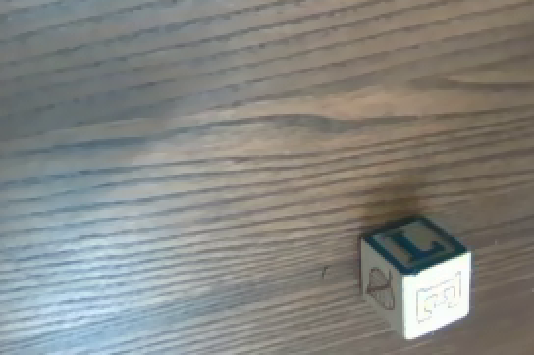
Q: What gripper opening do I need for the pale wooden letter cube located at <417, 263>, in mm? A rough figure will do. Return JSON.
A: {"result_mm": 45}
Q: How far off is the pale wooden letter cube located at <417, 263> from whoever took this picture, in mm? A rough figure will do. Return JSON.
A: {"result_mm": 235}
